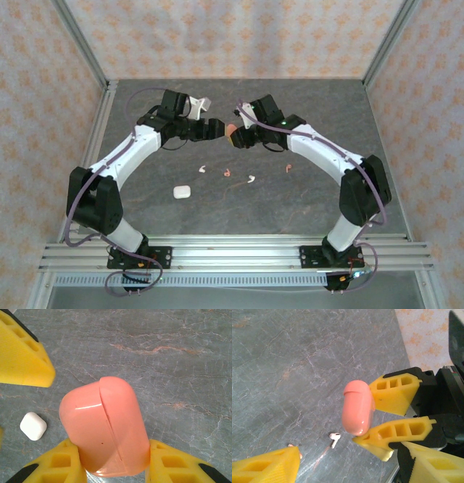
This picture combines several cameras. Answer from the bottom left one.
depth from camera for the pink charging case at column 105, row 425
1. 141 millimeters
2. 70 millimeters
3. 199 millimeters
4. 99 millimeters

2. 70 millimeters

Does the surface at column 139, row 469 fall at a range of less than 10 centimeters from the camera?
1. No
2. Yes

2. Yes

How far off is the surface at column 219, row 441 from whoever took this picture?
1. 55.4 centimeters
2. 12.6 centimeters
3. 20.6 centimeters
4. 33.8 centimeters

3. 20.6 centimeters

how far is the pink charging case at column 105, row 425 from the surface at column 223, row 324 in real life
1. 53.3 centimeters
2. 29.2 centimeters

2. 29.2 centimeters

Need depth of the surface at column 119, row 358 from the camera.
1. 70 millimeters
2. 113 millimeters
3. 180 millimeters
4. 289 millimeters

4. 289 millimeters

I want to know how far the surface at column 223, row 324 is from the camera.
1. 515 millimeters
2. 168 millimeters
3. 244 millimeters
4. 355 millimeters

3. 244 millimeters

